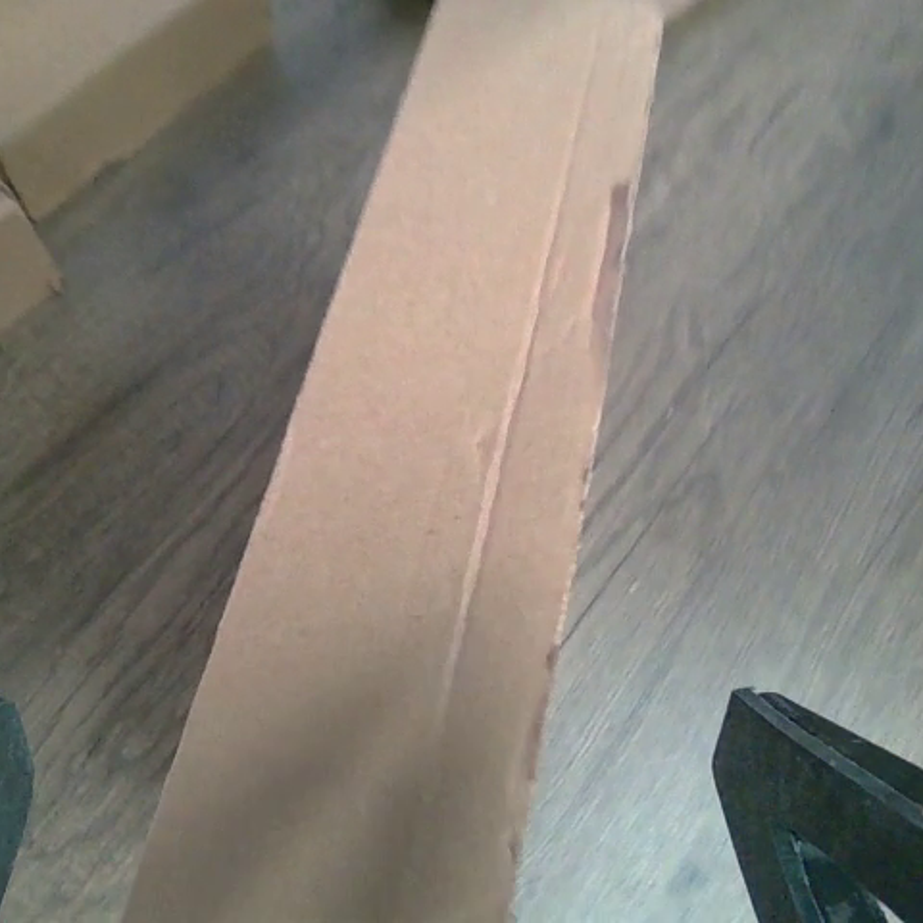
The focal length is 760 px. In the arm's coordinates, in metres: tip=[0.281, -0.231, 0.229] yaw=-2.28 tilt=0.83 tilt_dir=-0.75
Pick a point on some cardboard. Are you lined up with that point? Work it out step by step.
Cardboard: pixel (350, 783)
Spot straight below the gripper: (363, 752)
Offset right in the picture ≈ -0.002 m
Offset up in the picture ≈ -0.006 m
Picture right, in the arm's axes = (cos(yaw), sin(yaw)) = (cos(-2.28), sin(-2.28)) = (-0.651, -0.759)
Picture up, in the arm's axes = (-sin(yaw), cos(yaw)) = (0.759, -0.651)
Move = offset right × picture right + offset up × picture up = -0.002 × (-0.651, -0.759) + (-0.006) × (0.759, -0.651) = (-0.003, 0.005) m
Goal = tip + move = (0.281, -0.231) + (-0.003, 0.005) = (0.278, -0.226) m
Distance to move = √((-0.003)² + 0.005²) = 0.006 m
Lined up (within 0.02 m)? 0.006 < 0.02, so yes
